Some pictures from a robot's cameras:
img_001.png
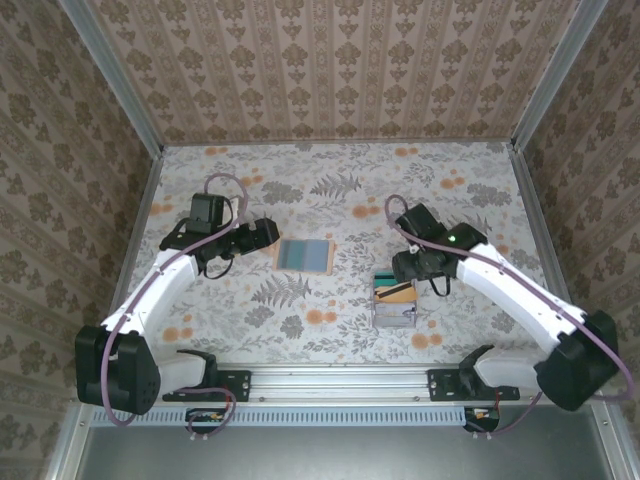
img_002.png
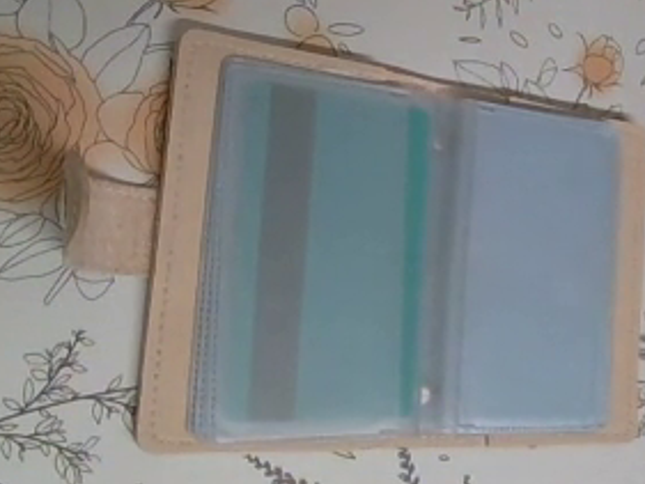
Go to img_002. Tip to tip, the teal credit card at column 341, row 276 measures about 94 mm.
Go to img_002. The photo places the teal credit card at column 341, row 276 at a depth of 238 mm.
